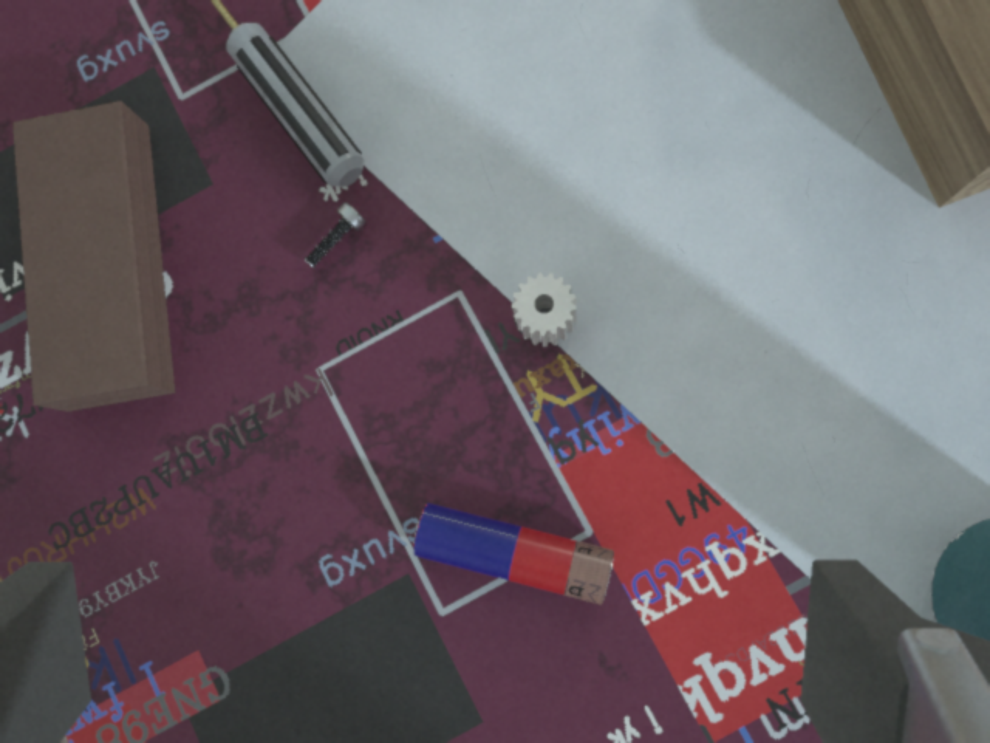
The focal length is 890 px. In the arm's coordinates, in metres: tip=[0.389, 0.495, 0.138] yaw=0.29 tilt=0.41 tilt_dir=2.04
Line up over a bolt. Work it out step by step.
Bolt: pixel (336, 232)
Going straight down, the gripper lands at: (515, 565)
Error right in the image ~ -0.066 m
Error up in the image ~ 0.117 m
Image right, in the arm's axes = (cos(yaw), sin(yaw)) = (cos(0.29), sin(0.29)) = (0.958, 0.286)
Image up, in the arm's axes = (-sin(yaw), cos(yaw)) = (-0.286, 0.958)
Move = error right * image right + error up * image up = -0.066 * (0.958, 0.286) + 0.117 * (-0.286, 0.958) = (-0.097, 0.093) m
Goal = tip + move = (0.389, 0.495) + (-0.097, 0.093) = (0.292, 0.588) m
Distance to move = sqrt((-0.097)**2 + 0.093**2) = 0.134 m
Lined up before moving (within 0.02 m)? 0.134 >= 0.02, so no
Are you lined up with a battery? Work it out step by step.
Battery: pixel (514, 553)
Going straight down, the gripper lands at: (515, 565)
Error right in the image ~ -0.001 m
Error up in the image ~ 0.003 m
Image right, in the arm's axes = (cos(yaw), sin(yaw)) = (cos(0.29), sin(0.29)) = (0.958, 0.286)
Image up, in the arm's axes = (-sin(yaw), cos(yaw)) = (-0.286, 0.958)
Move = error right * image right + error up * image up = -0.001 * (0.958, 0.286) + 0.003 * (-0.286, 0.958) = (-0.002, 0.003) m
Goal = tip + move = (0.389, 0.495) + (-0.002, 0.003) = (0.387, 0.498) m
Distance to move = sqrt((-0.002)**2 + 0.003**2) = 0.004 m
Lined up (within 0.02 m)? 0.004 < 0.02, so yes
